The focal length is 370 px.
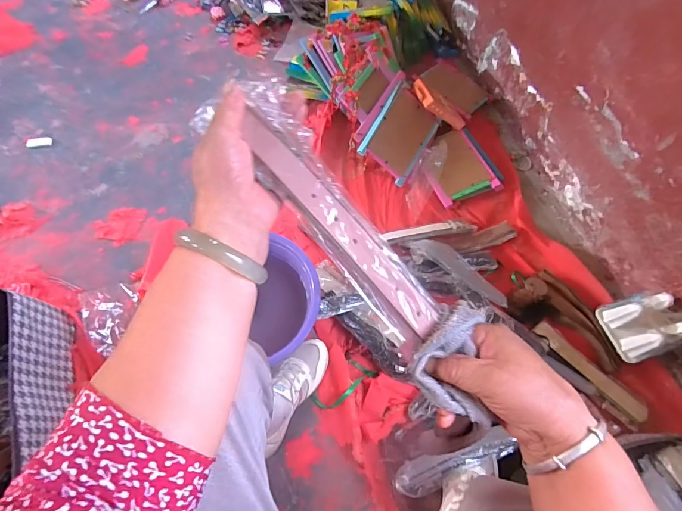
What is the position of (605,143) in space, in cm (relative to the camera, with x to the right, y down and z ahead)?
(59.2, -25.0, 83.1)

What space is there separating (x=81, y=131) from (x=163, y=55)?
0.408m

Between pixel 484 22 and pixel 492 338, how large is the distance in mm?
1173

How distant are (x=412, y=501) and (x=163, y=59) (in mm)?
1423

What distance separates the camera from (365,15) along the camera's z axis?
1068 millimetres

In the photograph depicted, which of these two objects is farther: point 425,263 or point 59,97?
point 59,97

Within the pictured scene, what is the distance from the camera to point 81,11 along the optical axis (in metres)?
1.321

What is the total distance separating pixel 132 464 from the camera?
0.743ft

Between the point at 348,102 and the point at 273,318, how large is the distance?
560 millimetres

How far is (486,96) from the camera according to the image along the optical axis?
116.6 cm

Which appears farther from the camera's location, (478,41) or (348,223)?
(478,41)

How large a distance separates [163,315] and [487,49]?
1242mm

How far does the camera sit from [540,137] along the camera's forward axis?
101.4cm

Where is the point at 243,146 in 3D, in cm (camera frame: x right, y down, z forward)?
(-7.4, -8.3, 28.4)

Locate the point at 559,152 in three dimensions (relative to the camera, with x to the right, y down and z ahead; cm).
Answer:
(57.0, -27.0, 97.0)

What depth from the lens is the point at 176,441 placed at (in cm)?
24.1

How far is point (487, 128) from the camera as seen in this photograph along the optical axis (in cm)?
113.3

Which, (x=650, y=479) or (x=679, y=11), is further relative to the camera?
(x=679, y=11)

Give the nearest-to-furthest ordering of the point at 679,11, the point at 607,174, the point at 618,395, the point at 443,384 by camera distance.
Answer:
the point at 443,384
the point at 679,11
the point at 618,395
the point at 607,174

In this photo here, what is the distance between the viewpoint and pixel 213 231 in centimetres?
26.8

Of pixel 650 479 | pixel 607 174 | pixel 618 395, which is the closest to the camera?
pixel 650 479

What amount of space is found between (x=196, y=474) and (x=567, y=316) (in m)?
0.844

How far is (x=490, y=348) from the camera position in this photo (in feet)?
0.926
